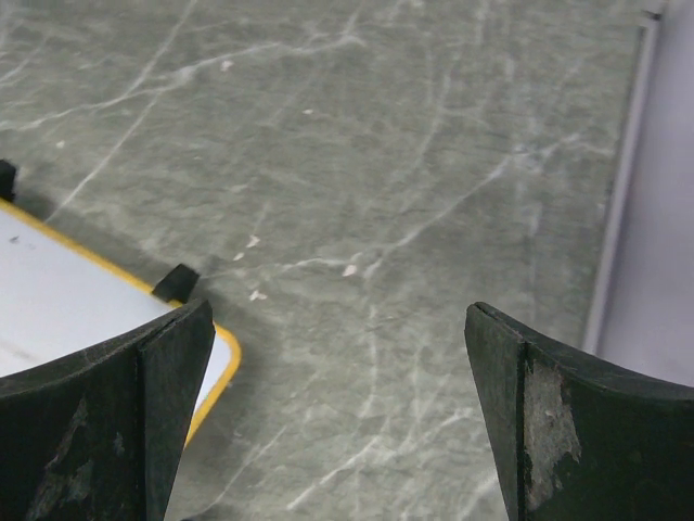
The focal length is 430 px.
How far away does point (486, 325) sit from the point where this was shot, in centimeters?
approx. 12.9 centimeters
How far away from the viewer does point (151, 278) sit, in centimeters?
approx. 31.7 centimeters
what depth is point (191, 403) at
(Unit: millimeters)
approx. 128 millimeters
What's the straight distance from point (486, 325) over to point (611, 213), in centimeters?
approx. 30.7 centimeters
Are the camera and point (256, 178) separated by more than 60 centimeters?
no
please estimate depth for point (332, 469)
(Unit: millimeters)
approx. 313 millimeters
